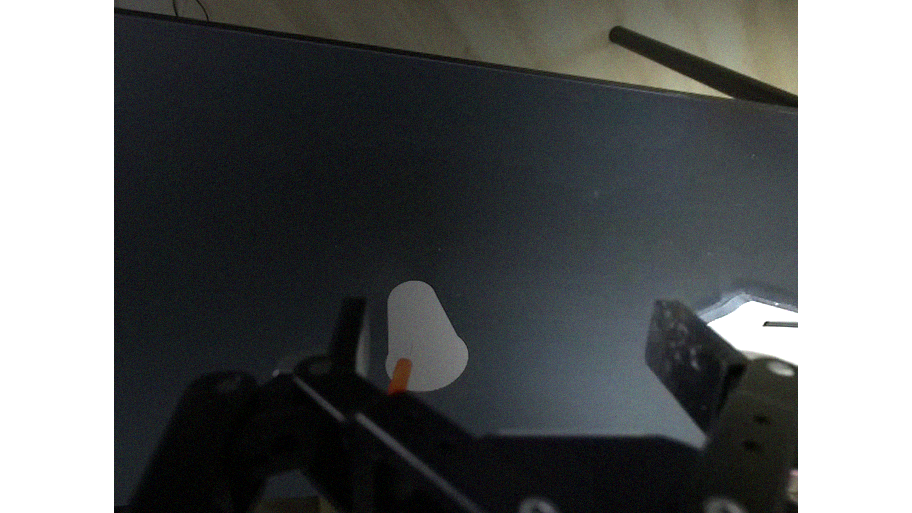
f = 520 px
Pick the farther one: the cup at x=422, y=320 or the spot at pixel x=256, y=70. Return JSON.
{"value": "cup at x=422, y=320"}
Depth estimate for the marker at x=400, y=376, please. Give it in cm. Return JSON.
{"value_cm": 55.5}
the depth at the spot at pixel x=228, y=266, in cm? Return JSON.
{"value_cm": 56.4}
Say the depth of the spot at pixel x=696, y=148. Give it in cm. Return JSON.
{"value_cm": 62.2}
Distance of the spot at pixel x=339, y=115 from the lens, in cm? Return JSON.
{"value_cm": 50.0}
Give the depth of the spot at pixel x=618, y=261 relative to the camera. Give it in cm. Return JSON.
{"value_cm": 69.5}
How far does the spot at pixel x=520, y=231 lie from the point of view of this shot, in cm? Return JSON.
{"value_cm": 63.0}
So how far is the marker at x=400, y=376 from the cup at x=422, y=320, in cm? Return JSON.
{"value_cm": 6.5}
